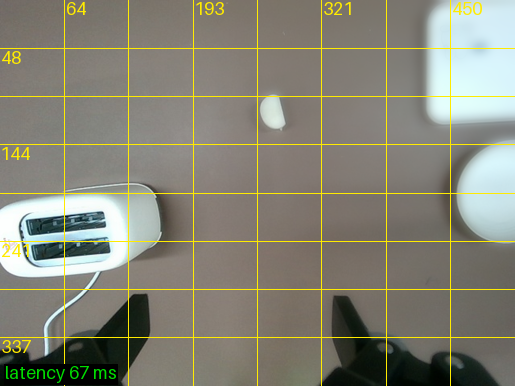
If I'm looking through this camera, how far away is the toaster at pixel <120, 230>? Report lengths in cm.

48.7

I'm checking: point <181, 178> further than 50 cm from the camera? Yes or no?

Yes

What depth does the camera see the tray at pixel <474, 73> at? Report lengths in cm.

59.4

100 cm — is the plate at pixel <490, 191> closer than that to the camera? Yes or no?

Yes

